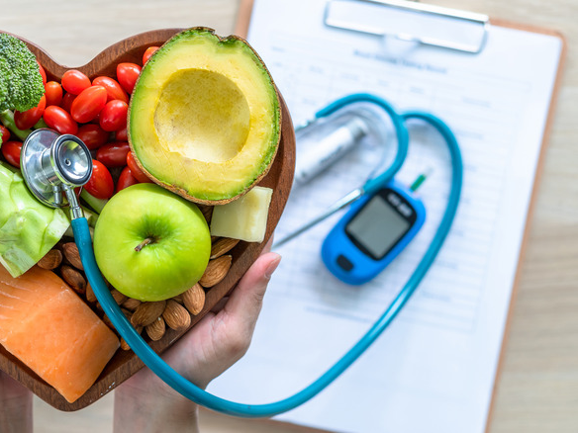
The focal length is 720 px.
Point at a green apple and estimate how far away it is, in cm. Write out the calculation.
Position in the image: (150, 242)
Endpoints: (103, 209), (199, 278)
Apparent size = sqrt((199 - 103)**2 + (278 - 209)**2) = 118 px
Actual size ~ 7.1 cm
Depth = focal length * actual size / apparent size = 720 * 7.1 / 118 = 43.3 cm
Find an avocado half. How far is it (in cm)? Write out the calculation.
Position in the image: (205, 117)
Endpoints: (197, 28), (211, 204)
Apparent size = sqrt((211 - 197)**2 + (204 - 28)**2) = 177 px
Actual size ~ 10.7 cm
Depth = focal length * actual size / apparent size = 720 * 10.7 / 177 = 43.5 cm
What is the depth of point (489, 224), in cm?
58.9
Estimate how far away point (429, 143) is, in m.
0.591
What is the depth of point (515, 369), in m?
0.598
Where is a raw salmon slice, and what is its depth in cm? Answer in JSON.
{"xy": [12, 302], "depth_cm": 46.6}
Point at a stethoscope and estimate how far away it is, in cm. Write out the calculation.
Position in the image: (74, 170)
Endpoints: (74, 238), (439, 247)
Apparent size = sqrt((439 - 74)**2 + (247 - 238)**2) = 365 px
Actual size ~ 23.4 cm
Depth = focal length * actual size / apparent size = 720 * 23.4 / 365 = 46.2 cm
